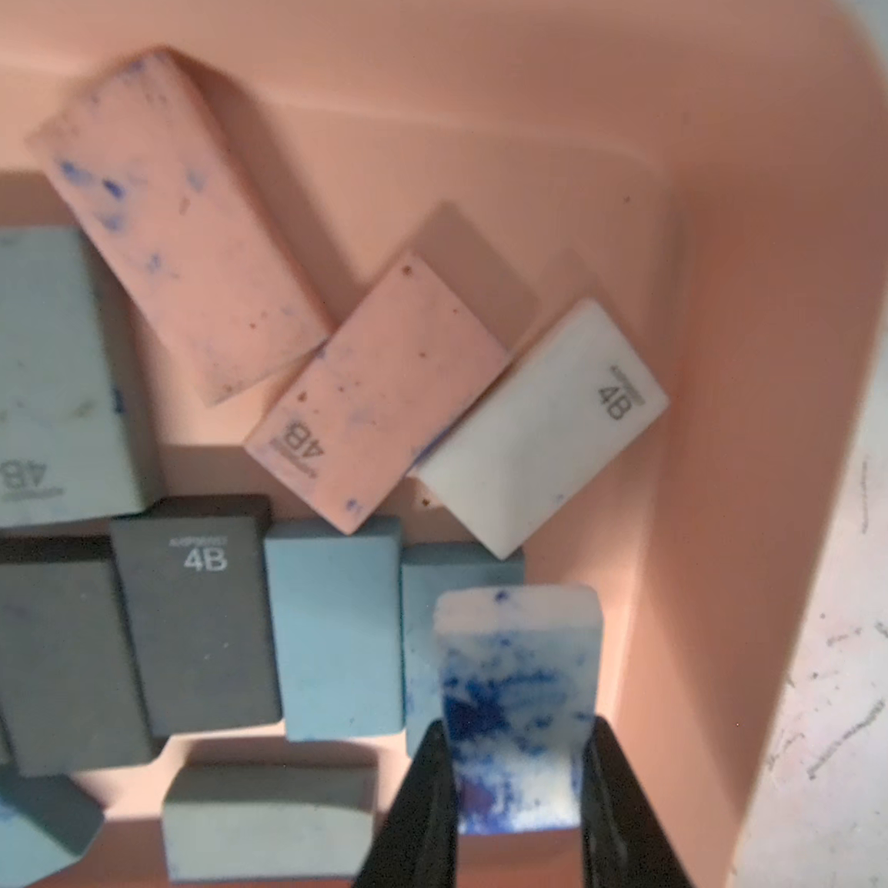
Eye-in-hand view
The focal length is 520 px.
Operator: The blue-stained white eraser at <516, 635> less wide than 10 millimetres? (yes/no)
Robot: no
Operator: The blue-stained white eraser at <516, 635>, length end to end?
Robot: I'd guess 0.039 metres.
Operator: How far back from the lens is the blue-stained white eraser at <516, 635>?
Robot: 0.074 metres.
